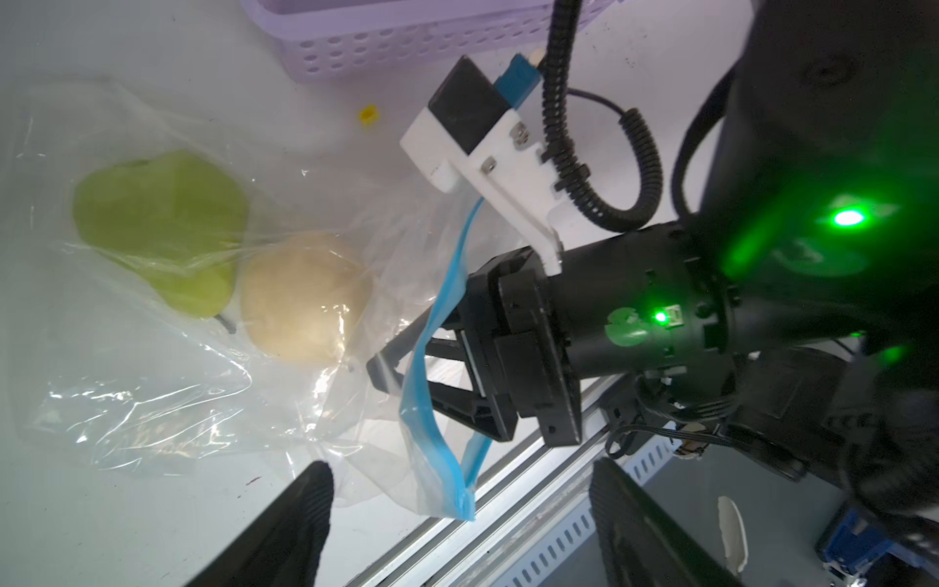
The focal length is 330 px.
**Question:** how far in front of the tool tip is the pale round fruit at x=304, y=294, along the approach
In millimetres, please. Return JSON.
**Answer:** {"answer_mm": 112}

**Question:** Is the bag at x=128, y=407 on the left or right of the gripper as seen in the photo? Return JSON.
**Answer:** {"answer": "left"}

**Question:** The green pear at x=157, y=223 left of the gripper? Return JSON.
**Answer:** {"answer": true}

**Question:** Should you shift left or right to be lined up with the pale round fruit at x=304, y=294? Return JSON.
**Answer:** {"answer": "left"}

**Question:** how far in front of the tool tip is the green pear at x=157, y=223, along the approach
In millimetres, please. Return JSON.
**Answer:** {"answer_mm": 98}

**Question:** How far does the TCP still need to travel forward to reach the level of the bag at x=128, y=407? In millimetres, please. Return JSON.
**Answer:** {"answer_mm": 96}

